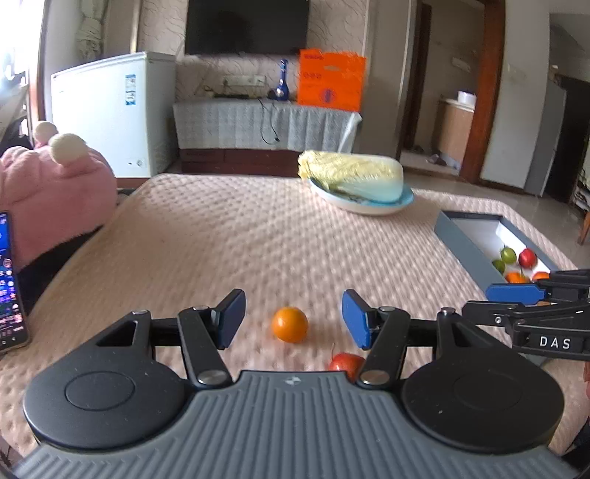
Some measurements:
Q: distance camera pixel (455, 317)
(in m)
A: 0.087 metres
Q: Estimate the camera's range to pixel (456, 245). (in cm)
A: 36.9 centimetres
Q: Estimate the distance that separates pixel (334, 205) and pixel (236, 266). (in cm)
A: 21.4 centimetres
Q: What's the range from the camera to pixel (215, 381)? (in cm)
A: 5.7 centimetres
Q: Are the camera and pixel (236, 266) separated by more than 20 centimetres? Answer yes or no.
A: yes
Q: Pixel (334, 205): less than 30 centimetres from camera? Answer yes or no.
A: no
